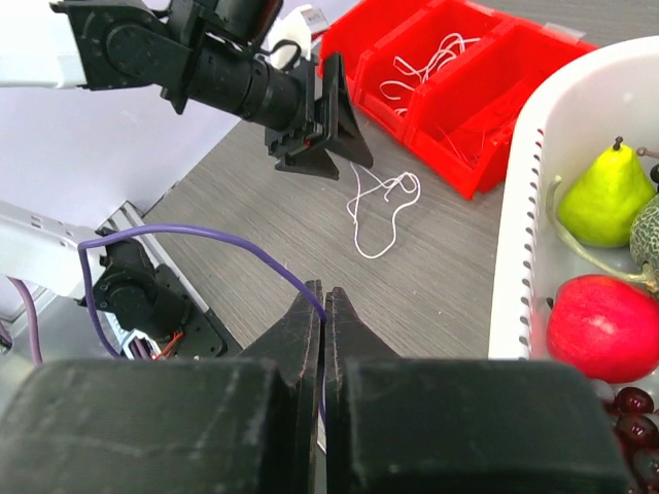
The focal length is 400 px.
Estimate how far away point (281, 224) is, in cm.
54.1
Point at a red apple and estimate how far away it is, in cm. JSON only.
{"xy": [602, 328], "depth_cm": 26.3}
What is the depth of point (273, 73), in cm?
36.4
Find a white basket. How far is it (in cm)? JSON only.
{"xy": [600, 98], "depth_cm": 30.0}
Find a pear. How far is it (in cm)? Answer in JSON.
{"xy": [600, 206], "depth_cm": 31.3}
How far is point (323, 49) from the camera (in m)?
0.603
